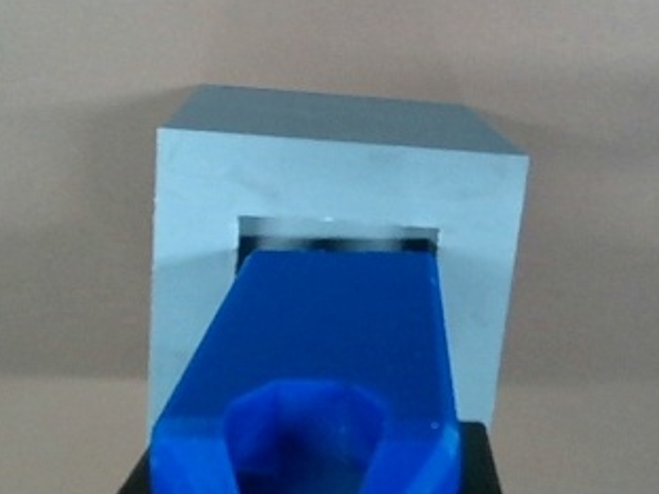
(1) What's the depth of pixel (x=7, y=146) in this frame, in centimetres? No need to be exact. Just the number.
Solution: 27
(2) I'm wondering how far pixel (x=7, y=146) is from pixel (x=554, y=366). Answer in centimetres. No need to be exact. Just the number.
Solution: 21
(3) Determine whether pixel (x=366, y=226) is positioned at a distance of less than 46 cm from the camera.
Solution: yep
(4) What distance is there between pixel (x=43, y=9) and pixel (x=366, y=226), in centimetres? No need to be exact. Just the number.
Solution: 13
(5) Guess how far pixel (x=429, y=142) is from the lens. Answer in centimetres. No need to be exact. Just the number.
Solution: 20
(6) Of the two, pixel (x=189, y=134) and pixel (x=43, y=9), which is closest to the camera?
Solution: pixel (x=189, y=134)
(7) What's the distance between pixel (x=429, y=142) and pixel (x=189, y=134), in centimetres? No need to be exact. Just the number.
Solution: 6
